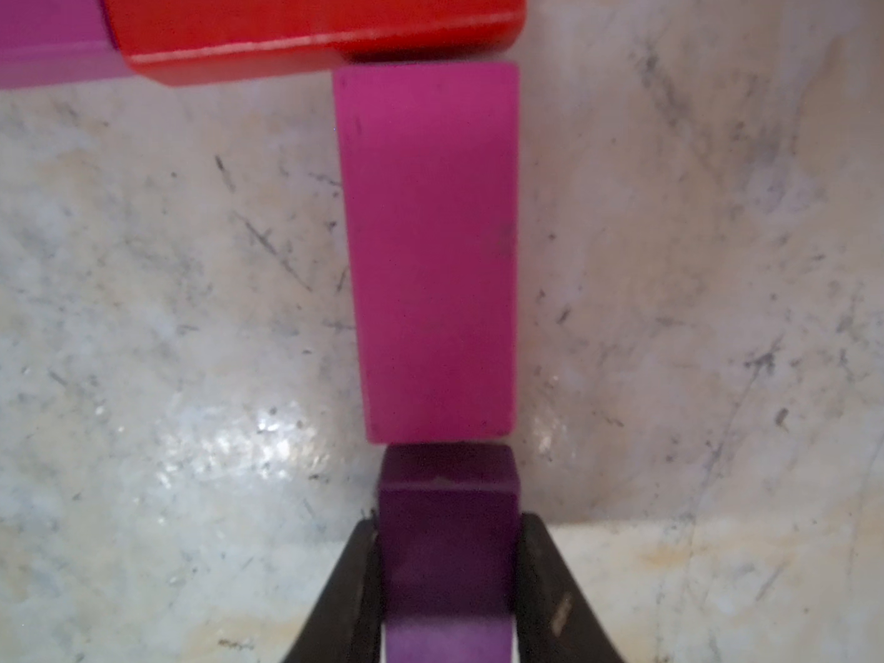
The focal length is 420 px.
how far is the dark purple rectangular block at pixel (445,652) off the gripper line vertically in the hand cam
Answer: 2 centimeters down.
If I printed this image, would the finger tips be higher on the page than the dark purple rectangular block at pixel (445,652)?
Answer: Yes.
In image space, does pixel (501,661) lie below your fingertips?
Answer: Yes.
